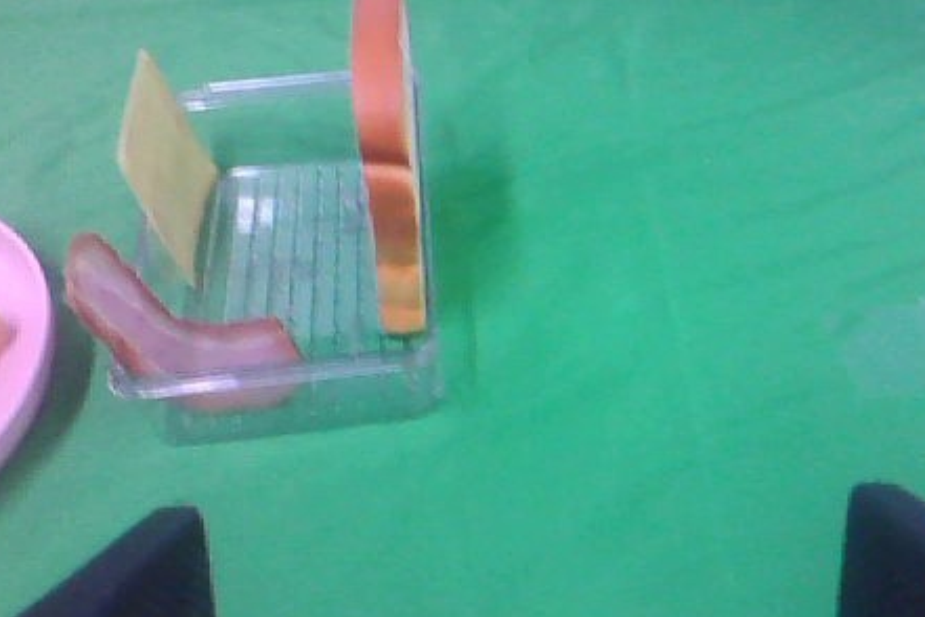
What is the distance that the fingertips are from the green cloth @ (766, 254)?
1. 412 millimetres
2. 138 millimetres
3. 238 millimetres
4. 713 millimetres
1.
